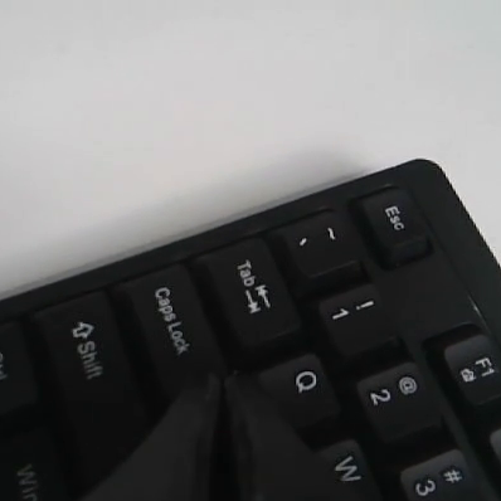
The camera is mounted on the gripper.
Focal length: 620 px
which way to nudge the arm for the keyboard @ (366, 302), left or right
Answer: Right, that's it.
The keyboard @ (366, 302) — how far ahead of the fingertips along the approach axis?
Answer: About 2.5 cm, forward only.
Give the vertical distance between the gripper's pointing direction and the keyboard @ (366, 302) in the hand-mounted camera view.
Answer: Go 2.0 cm up.
